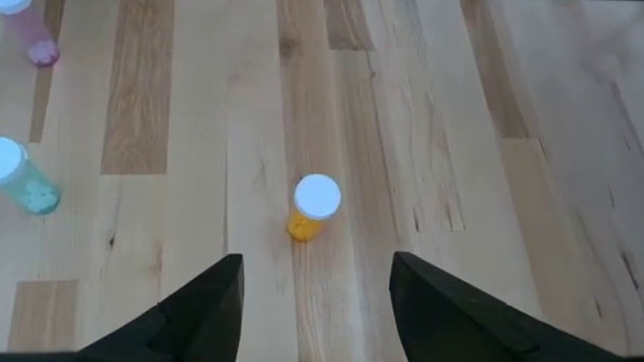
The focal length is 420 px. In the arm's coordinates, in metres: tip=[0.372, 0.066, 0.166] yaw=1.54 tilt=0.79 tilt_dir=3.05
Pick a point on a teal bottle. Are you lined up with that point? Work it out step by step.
Teal bottle: at (7, 173)
Spot straight below the gripper: (280, 342)
Gap right in the picture ≈ -0.155 m
Gap up in the picture ≈ 0.078 m
Picture right, in the arm's axes = (cos(yaw), sin(yaw)) = (cos(1.54), sin(1.54)) = (0.031, 1.000)
Picture up, in the arm's axes = (-sin(yaw), cos(yaw)) = (-1.000, 0.031)
Move = gap right × picture right + gap up × picture up = -0.155 × (0.031, 1.000) + 0.078 × (-1.000, 0.031) = (-0.083, -0.153) m
New position = tip + move = (0.372, 0.066) + (-0.083, -0.153) = (0.289, -0.087) m
Length of the move = √((-0.083)² + (-0.153)²) = 0.174 m
Lined up (within 0.02 m)? 0.174 ≥ 0.02, so no
